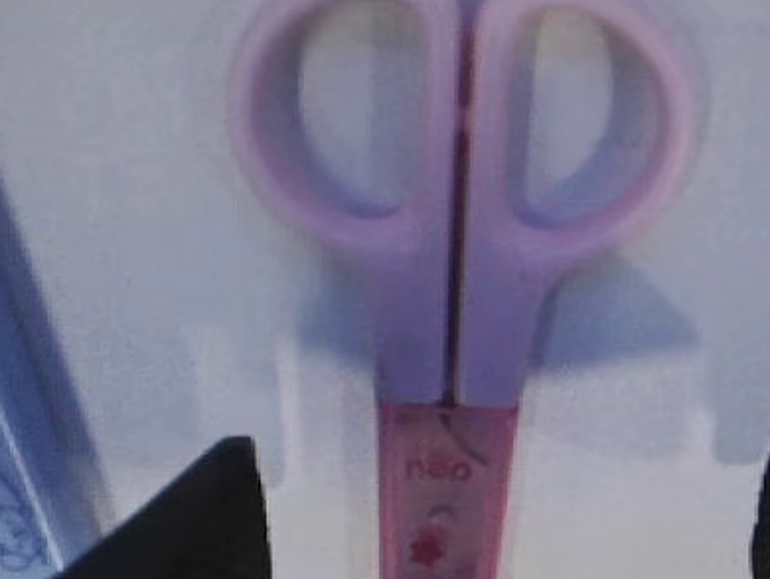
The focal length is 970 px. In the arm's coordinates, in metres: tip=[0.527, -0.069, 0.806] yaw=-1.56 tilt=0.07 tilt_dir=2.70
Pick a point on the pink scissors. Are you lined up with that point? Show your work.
Pink scissors: pixel (457, 415)
Where the gripper would land: (508, 436)
Offset right in the image ≈ -0.007 m
Offset up in the image ≈ 0.003 m
Image right, in the arm's axes = (cos(yaw), sin(yaw)) = (cos(-1.56), sin(-1.56)) = (0.011, -1.000)
Image up, in the arm's axes = (-sin(yaw), cos(yaw)) = (1.000, 0.011)
Move = offset right * image right + offset up * image up = -0.007 * (0.011, -1.000) + 0.003 * (1.000, 0.011) = (0.003, 0.007) m
Goal = tip + move = (0.527, -0.069) + (0.003, 0.007) = (0.530, -0.062) m
Length of the move = sqrt(0.003^2 + 0.007^2) = 0.008 m
Lined up (within 0.02 m)? 0.008 < 0.02, so yes
